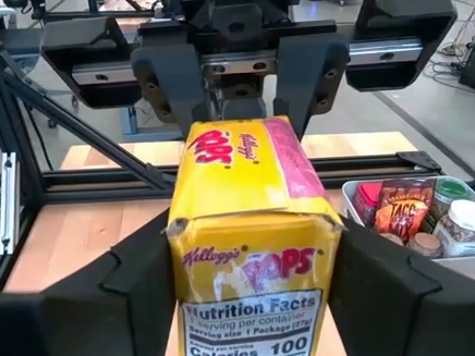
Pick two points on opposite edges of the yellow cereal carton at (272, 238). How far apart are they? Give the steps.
Physical span: about 4.1 cm
Edges: (169, 238), (339, 238)
Span in the image = 339 - 169 = 170 px
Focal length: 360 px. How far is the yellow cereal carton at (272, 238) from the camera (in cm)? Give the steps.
Depth = focal length * physical span / span in the image = 360 * 4.1 / 170 = 8.7 cm
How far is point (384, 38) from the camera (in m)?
0.167
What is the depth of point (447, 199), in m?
0.468
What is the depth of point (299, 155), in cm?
10.4
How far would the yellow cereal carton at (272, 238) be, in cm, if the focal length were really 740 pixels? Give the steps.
Depth = focal length * physical span / span in the image = 740 * 4.1 / 170 = 17.8 cm
